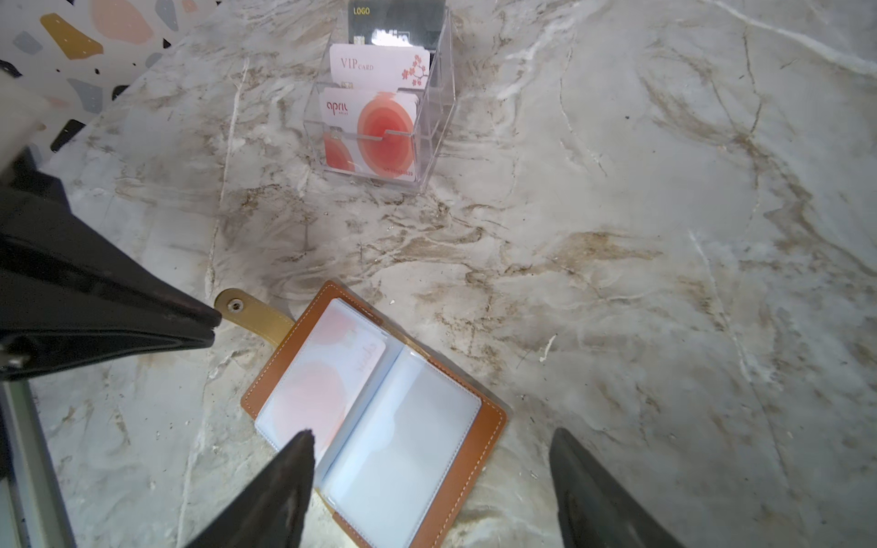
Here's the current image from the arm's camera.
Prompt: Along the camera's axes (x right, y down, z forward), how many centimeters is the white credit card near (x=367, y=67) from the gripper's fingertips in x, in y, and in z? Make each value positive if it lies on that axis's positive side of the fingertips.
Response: -5.0, -20.0, 14.7

